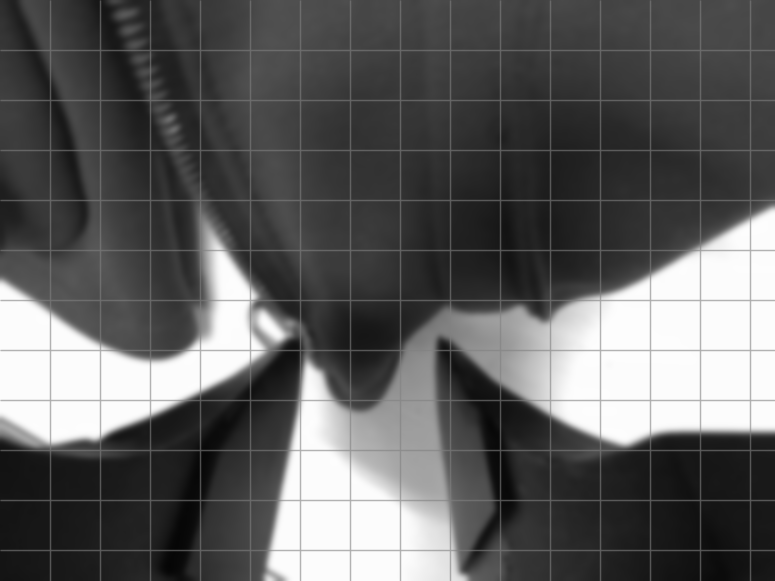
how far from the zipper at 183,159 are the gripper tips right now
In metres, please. 0.074 m
